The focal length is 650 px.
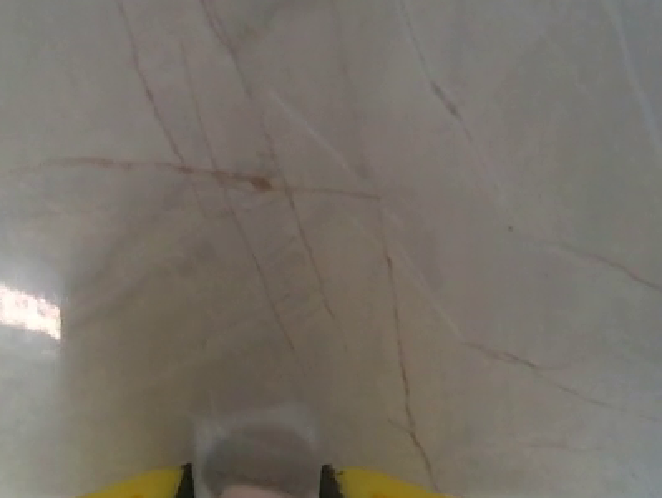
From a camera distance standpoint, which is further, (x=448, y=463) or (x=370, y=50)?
(x=448, y=463)

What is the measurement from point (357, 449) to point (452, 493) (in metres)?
0.017

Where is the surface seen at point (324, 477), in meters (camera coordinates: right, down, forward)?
(-0.001, 0.031, 0.089)

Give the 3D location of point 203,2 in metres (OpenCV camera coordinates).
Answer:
(-0.014, -0.027, 0.071)

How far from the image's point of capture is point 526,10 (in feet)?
0.248

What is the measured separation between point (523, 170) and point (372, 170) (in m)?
0.018

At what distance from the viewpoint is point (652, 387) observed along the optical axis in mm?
96

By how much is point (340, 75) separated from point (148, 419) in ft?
0.174

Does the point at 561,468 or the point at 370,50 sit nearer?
the point at 370,50

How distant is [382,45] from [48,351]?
58 millimetres

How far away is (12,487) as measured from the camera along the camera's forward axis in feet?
0.299

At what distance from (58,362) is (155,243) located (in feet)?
0.073

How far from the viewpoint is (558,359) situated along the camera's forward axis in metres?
0.093

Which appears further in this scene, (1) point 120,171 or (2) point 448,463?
(2) point 448,463

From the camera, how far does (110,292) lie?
0.082m

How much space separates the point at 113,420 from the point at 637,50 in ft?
0.265

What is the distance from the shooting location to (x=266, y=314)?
0.280 feet

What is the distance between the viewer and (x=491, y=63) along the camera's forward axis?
7.7 cm

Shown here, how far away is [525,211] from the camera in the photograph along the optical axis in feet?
0.277

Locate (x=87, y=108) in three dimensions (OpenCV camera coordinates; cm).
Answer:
(-2.8, -1.6, 7.3)

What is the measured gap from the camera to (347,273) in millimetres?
85
